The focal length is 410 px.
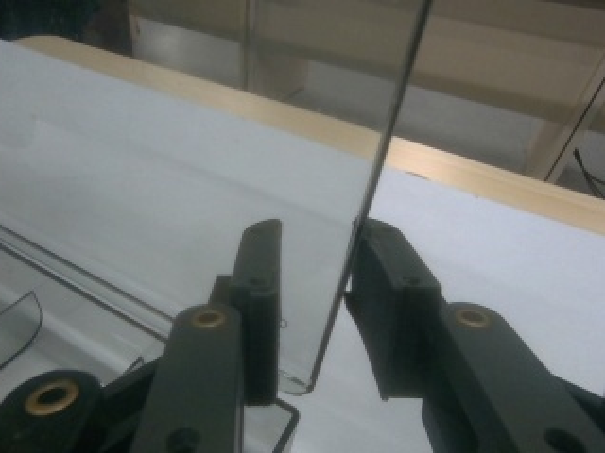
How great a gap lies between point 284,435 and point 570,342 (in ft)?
0.551

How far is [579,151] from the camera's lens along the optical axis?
1.529 m

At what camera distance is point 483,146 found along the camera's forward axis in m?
1.927

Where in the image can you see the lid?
(167, 170)

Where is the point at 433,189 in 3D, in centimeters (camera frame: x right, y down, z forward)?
(9.5, -2.7, 30.5)

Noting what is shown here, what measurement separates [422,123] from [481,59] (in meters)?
0.681

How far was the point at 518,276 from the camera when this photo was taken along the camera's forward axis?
0.244m

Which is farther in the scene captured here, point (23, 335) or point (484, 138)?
point (484, 138)

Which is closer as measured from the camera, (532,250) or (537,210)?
(532,250)

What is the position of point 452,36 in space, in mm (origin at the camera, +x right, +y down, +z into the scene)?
(484, -616, 1351)

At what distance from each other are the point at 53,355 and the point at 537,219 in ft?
0.981

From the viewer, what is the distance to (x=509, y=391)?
5.2 centimetres

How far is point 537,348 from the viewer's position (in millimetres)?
204

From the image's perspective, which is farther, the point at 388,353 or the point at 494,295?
the point at 494,295

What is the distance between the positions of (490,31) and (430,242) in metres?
1.307

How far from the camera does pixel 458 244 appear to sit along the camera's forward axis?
0.852ft

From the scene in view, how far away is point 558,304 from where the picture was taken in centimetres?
23.0

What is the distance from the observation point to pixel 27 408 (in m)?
0.048
